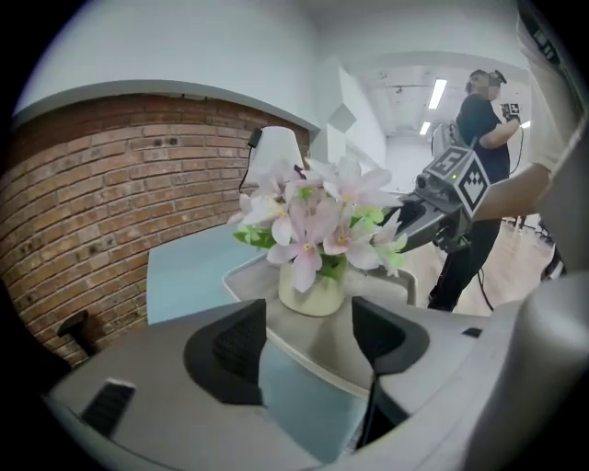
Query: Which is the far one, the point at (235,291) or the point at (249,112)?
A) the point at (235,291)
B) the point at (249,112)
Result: B) the point at (249,112)
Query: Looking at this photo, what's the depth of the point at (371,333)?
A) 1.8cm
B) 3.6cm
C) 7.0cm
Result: C) 7.0cm
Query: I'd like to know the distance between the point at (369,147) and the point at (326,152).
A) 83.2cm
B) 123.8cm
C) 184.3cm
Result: C) 184.3cm
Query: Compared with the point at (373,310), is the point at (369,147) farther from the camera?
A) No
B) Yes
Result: B) Yes
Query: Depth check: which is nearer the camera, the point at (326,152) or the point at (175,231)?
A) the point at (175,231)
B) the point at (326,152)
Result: A) the point at (175,231)
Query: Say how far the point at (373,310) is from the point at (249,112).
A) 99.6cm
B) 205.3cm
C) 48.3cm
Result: A) 99.6cm
